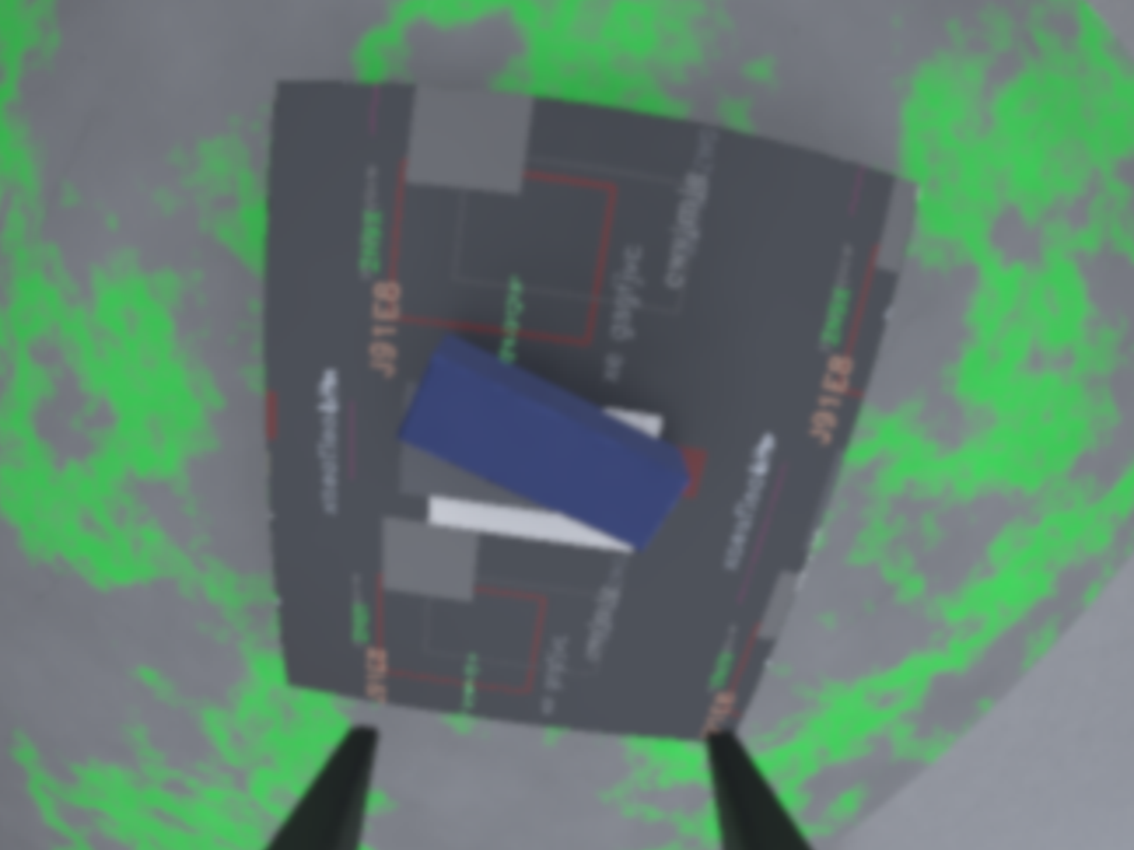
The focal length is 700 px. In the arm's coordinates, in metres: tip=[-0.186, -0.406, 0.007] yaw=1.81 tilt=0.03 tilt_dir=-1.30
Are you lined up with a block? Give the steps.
Block: at (544, 445)
Going straight down, the gripper lands at: (552, 543)
Offset right in the picture: about -0.002 m
Offset up in the picture: about 0.044 m
Picture right, in the arm's axes = (cos(yaw), sin(yaw)) = (cos(1.81), sin(1.81)) = (-0.237, 0.972)
Picture up, in the arm's axes = (-sin(yaw), cos(yaw)) = (-0.972, -0.237)
Move = offset right * picture right + offset up * picture up = -0.002 * (-0.237, 0.972) + 0.044 * (-0.972, -0.237) = (-0.042, -0.012) m
Target = tip + move = (-0.186, -0.406) + (-0.042, -0.012) = (-0.228, -0.418) m
Distance to move = sqrt((-0.042)^2 + (-0.012)^2) = 0.044 m
Lined up (within 0.02 m)? 0.044 >= 0.02, so no
